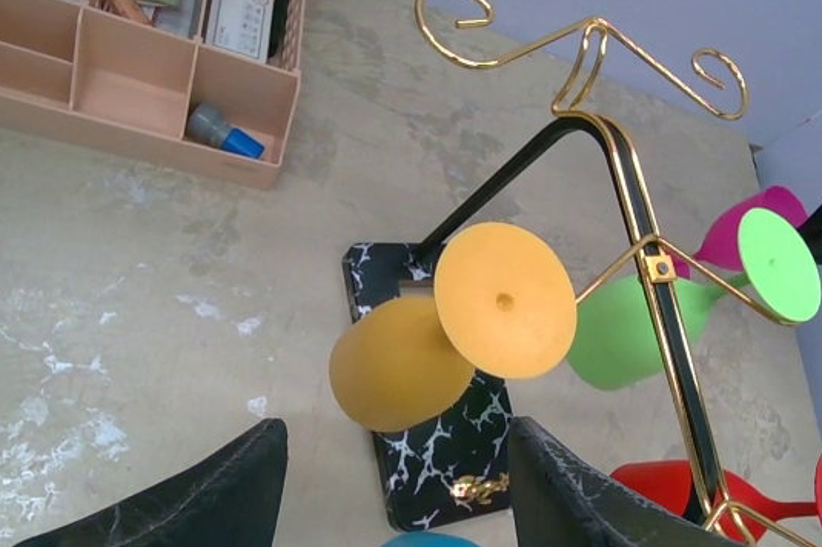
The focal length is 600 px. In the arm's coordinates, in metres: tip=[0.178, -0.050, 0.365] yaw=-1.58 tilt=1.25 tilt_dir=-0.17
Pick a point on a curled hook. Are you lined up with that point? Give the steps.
Curled hook: pixel (587, 25)
Going straight down, the gripper lands at: (205, 521)
Gap right in the picture ≈ 0.148 m
Gap up in the picture ≈ 0.274 m
Picture right, in the arm's axes = (cos(yaw), sin(yaw)) = (cos(-1.58), sin(-1.58)) = (-0.009, -1.000)
Picture up, in the arm's axes = (-sin(yaw), cos(yaw)) = (1.000, -0.009)
Move = gap right × picture right + gap up × picture up = 0.148 × (-0.009, -1.000) + 0.274 × (1.000, -0.009) = (0.273, -0.150) m
Goal = tip + move = (0.178, -0.050) + (0.273, -0.150) = (0.451, -0.200) m
Distance to move = √(0.273² + (-0.150)²) = 0.311 m
Lined up (within 0.02 m)? 0.311 ≥ 0.02, so no
